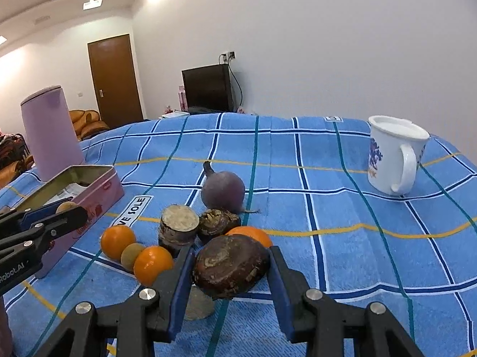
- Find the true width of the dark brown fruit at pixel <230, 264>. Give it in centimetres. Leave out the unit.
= 3.7
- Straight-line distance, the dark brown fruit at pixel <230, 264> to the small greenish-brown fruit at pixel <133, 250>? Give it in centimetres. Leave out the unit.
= 12.9
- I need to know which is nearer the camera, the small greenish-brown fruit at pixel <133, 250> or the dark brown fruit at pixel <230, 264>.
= dark brown fruit
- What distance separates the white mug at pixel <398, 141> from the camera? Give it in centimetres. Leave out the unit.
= 21.2
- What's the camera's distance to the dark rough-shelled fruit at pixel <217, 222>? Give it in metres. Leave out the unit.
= 0.214
